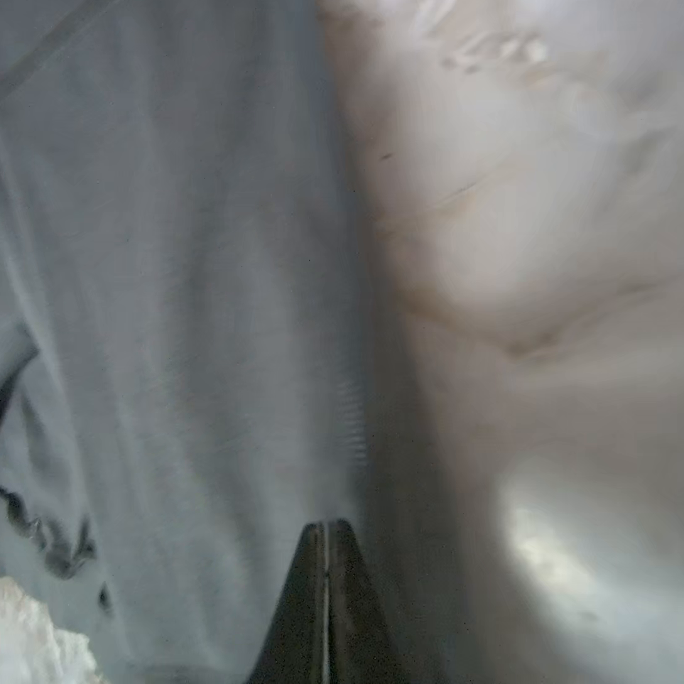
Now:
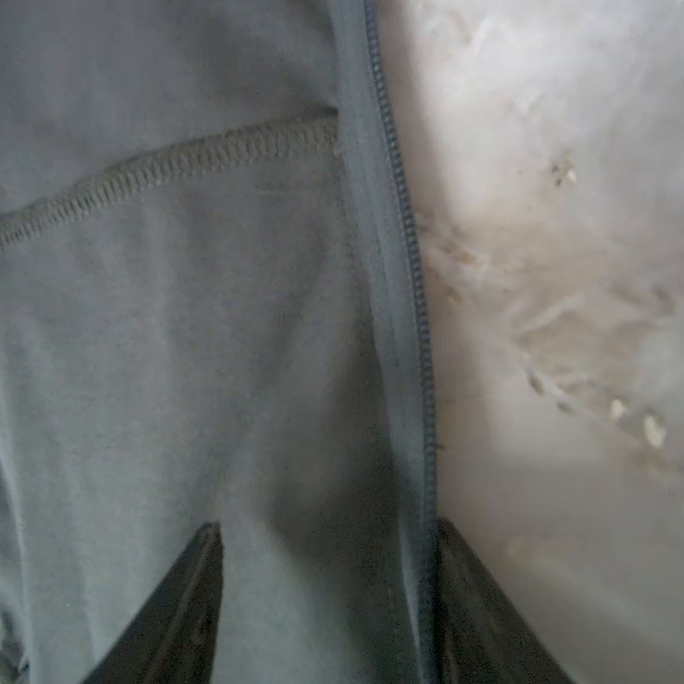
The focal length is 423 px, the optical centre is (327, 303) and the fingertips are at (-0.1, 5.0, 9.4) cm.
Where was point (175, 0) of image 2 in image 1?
out of view
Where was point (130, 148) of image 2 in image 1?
out of view
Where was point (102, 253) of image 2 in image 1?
[89, 74]
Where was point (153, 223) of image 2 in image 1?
[127, 31]
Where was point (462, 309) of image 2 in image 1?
[385, 33]
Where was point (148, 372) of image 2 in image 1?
[141, 163]
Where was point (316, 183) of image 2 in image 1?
out of view
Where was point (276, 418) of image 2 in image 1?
[251, 176]
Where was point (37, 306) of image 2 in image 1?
[42, 141]
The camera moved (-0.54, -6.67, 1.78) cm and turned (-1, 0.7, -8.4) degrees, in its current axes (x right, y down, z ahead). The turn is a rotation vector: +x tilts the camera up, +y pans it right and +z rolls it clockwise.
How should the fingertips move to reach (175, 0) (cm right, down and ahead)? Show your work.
In image 1: out of view, so can't triangulate
Depth by eye ~ 10.1 cm
Right of the camera ~ -3.6 cm
Down from the camera ~ -6.8 cm
Offset = (right, down, depth) - fingertips = (-3.6, -6.8, 10.1) - (-0.1, 5.0, 9.4) = (-3.5, -11.8, 0.7) cm
Between the fingers? no
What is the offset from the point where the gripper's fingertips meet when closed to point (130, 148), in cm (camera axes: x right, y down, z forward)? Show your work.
In image 1: out of view, so can't triangulate
Depth by eye ~ 10.5 cm
Right of the camera ~ -4.9 cm
Down from the camera ~ -3.6 cm
Offset = (right, down, depth) - fingertips = (-4.9, -3.6, 10.5) - (-0.1, 5.0, 9.4) = (-4.8, -8.6, 1.1) cm
Between the fingers? no
